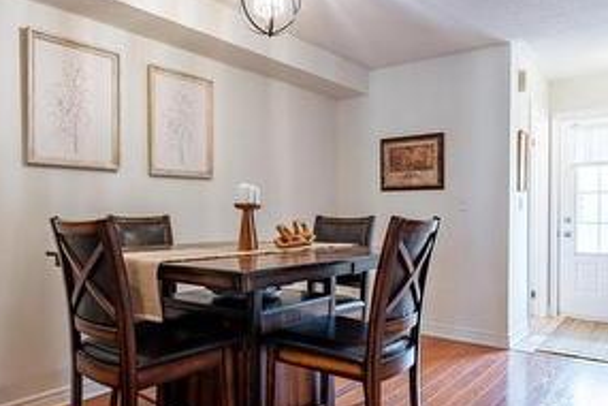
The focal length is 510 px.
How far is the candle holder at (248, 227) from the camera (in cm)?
235.4
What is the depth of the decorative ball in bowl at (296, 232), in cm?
249.0
